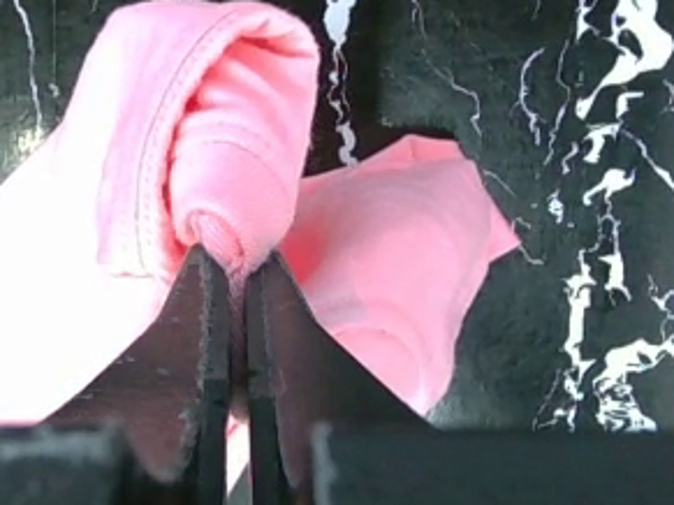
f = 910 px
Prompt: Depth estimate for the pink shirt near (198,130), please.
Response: It's roughly 5.9 in from the lens.

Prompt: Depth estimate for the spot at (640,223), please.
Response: It's roughly 15.9 in from the lens.

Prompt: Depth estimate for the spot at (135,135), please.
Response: It's roughly 5.9 in from the lens.

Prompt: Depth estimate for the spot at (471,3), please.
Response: It's roughly 15.1 in from the lens.

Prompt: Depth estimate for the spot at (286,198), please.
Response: It's roughly 5.9 in from the lens.

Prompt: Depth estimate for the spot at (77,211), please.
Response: It's roughly 6.3 in from the lens.

